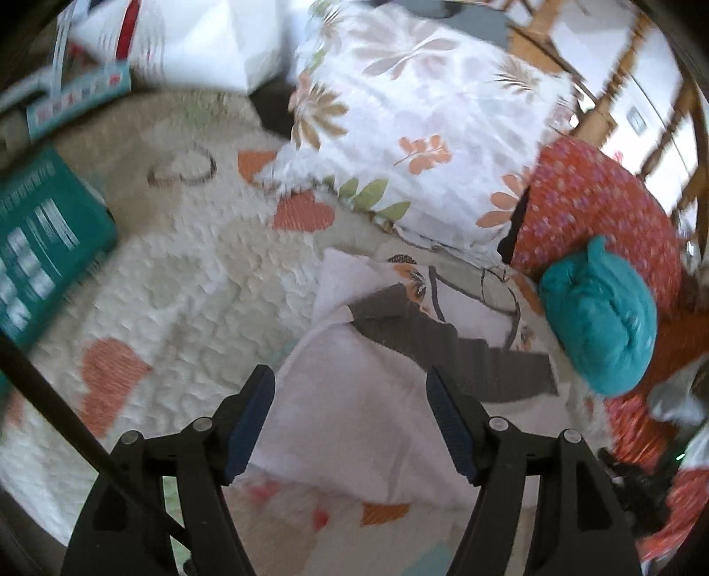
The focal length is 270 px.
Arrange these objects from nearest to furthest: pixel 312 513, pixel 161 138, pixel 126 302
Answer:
pixel 312 513 → pixel 126 302 → pixel 161 138

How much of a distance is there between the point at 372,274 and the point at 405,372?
11.6cm

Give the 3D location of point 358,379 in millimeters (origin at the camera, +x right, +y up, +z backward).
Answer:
(6, -77, -248)

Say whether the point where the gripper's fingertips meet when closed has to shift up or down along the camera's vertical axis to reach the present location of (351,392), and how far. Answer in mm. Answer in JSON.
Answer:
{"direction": "down", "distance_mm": 52}

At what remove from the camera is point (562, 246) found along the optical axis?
0.449 meters

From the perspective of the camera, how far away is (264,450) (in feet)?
0.606

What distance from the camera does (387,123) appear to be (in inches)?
12.95

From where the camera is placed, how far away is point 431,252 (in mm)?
402

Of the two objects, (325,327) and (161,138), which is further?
(161,138)

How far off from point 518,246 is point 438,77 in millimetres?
380

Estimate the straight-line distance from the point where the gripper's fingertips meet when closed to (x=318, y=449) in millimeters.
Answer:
117

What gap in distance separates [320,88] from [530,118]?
32.9 centimetres

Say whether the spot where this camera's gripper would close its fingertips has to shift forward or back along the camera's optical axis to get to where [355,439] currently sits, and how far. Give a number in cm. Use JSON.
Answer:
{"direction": "forward", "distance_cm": 8.1}

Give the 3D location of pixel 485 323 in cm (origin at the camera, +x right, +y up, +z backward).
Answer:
(19.3, -3.8, -35.9)

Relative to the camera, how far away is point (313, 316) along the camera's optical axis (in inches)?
10.98

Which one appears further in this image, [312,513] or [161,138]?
[161,138]

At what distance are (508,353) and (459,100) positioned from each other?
0.373m

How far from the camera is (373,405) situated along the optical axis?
23.7 cm

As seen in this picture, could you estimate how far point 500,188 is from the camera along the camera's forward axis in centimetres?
34.7

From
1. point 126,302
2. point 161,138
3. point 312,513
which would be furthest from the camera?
point 161,138

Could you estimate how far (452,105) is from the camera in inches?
11.71

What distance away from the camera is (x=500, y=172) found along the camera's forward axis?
1.096ft

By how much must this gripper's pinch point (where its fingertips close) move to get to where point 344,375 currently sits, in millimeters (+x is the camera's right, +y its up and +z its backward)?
(-6, -37, -113)

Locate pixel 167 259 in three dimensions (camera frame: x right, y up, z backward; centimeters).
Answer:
(-19.3, 3.9, -23.7)

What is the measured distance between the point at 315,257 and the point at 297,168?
14.4cm

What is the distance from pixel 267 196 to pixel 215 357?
0.738ft

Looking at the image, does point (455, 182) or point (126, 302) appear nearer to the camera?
point (126, 302)
